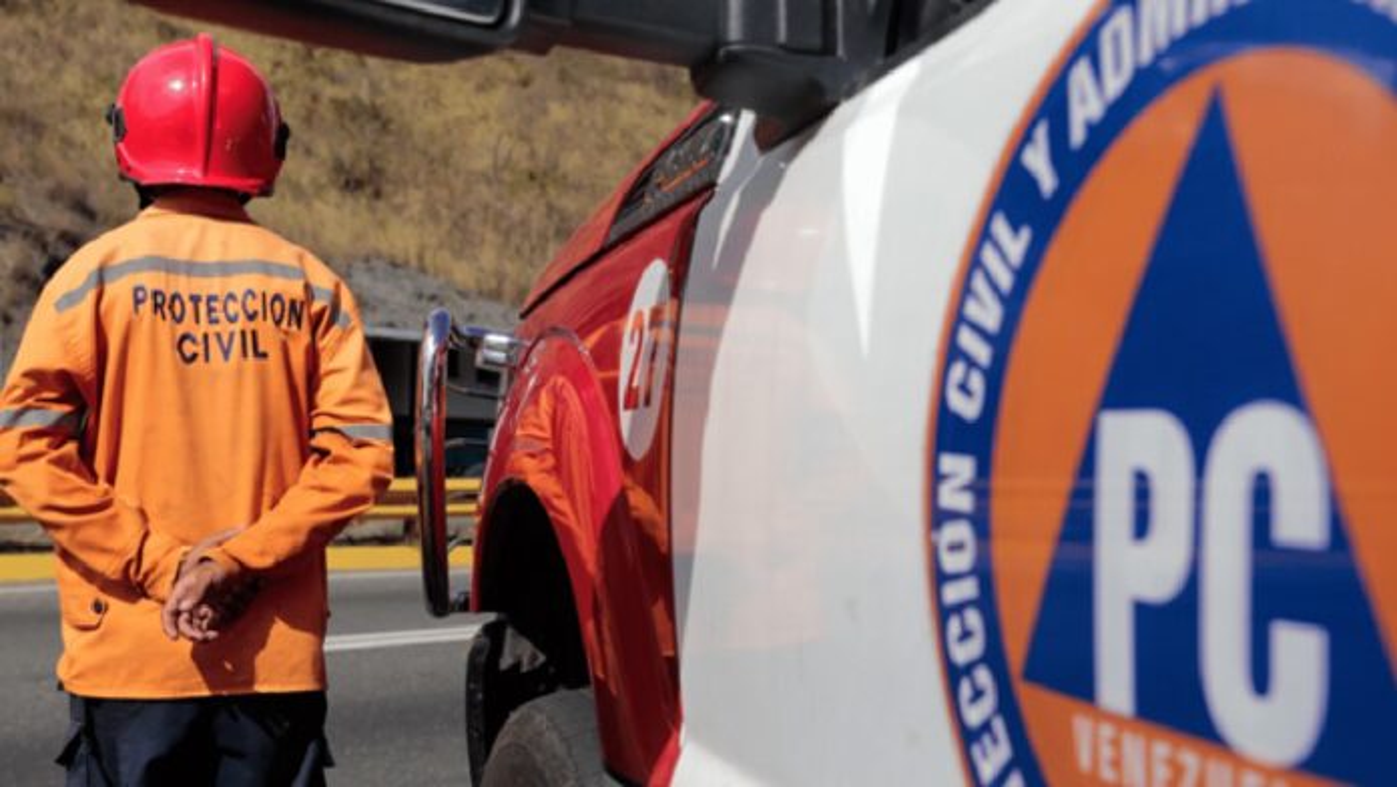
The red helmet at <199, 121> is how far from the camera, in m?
3.797

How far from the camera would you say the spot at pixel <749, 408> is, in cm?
269.5

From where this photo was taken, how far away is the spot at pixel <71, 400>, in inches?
147.5

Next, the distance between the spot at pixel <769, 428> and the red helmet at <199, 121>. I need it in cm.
149.0

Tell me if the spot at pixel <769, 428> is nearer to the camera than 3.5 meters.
Yes.

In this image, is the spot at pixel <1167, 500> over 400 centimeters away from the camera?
No.

